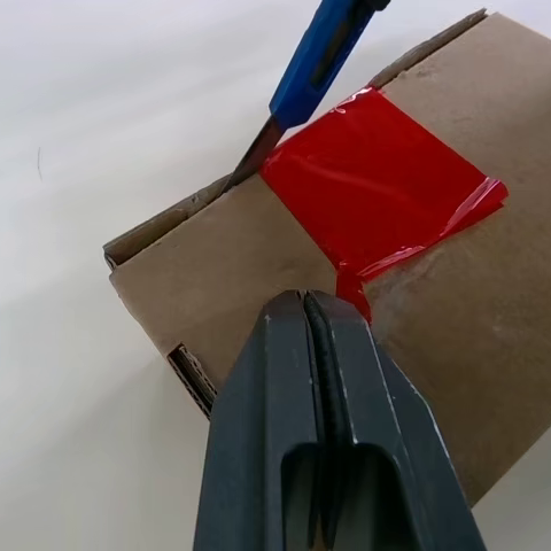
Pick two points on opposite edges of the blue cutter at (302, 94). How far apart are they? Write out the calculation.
Real size ≈ 1.1 cm
Edges: (281, 79), (318, 105)
Size in the image = sqrt((318 - 281)^2 + (105 - 79)^2) = 45 px
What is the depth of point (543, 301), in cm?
10.1
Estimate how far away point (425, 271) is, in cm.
10.6
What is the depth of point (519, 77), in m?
0.132
